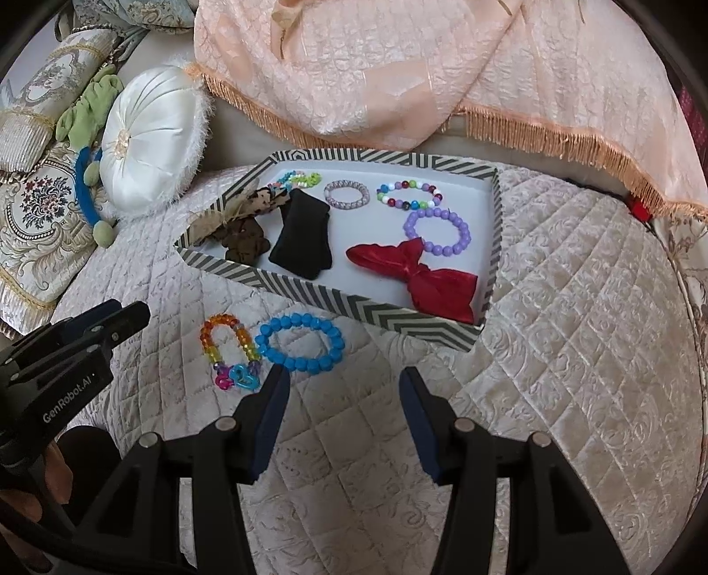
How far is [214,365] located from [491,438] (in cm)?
20.4

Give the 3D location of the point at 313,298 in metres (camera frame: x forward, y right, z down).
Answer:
(0.209, -0.022, -0.003)

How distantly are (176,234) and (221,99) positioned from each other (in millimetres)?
298

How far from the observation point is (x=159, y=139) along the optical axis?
0.353m

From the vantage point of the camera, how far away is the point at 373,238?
259mm

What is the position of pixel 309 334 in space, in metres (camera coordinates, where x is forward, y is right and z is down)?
(0.211, -0.025, 0.025)

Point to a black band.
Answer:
[305,239]

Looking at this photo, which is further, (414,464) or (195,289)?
(195,289)

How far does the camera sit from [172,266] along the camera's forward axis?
315 mm

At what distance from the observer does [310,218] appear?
0.801ft

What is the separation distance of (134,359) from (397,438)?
0.888 feet

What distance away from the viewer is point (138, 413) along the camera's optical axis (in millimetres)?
186

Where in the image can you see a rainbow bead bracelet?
(230,350)

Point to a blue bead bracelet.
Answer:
[301,343]

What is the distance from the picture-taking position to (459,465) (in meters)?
0.063

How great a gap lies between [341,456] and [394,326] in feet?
0.314

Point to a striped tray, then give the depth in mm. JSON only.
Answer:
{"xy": [336, 305], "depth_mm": 201}

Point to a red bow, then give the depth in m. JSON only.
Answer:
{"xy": [421, 274], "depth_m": 0.193}

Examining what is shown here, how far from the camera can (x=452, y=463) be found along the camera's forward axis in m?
0.064

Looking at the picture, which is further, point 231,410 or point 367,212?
point 367,212

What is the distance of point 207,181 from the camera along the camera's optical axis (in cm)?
48.3
